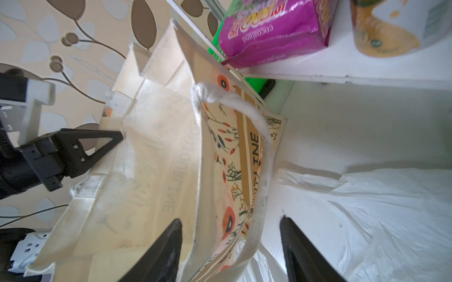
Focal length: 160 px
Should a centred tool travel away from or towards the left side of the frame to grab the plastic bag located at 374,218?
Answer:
Away from.
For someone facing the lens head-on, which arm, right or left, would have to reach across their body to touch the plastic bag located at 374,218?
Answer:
Right.
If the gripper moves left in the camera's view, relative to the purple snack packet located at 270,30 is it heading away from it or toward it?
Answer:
Away from it.
